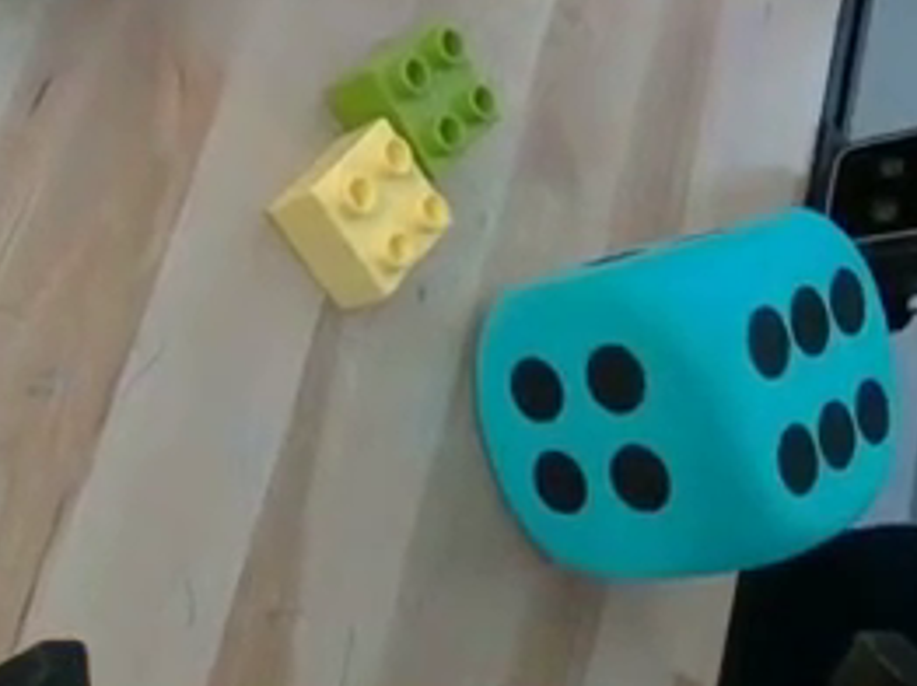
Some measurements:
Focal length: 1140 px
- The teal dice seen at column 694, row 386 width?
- 10.6 cm.
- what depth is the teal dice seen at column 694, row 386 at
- 25.6 cm.
